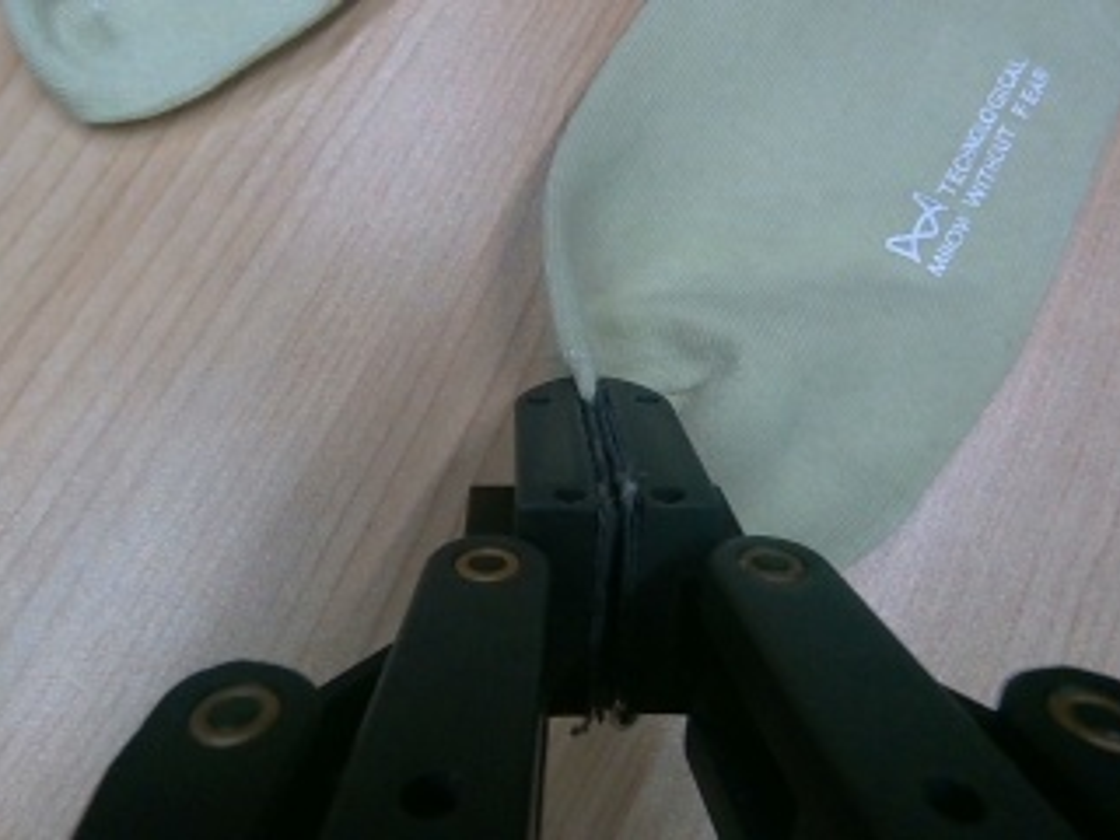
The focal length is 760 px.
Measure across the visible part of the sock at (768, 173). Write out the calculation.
Actual size ≈ 7.8 cm
Opposite edges: (592, 91), (1039, 300)
Apparent size = √((1039 − 592)² + (300 − 91)²) = 493 px
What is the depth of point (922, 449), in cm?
10.0
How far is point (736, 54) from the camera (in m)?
0.113
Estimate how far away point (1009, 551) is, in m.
0.112
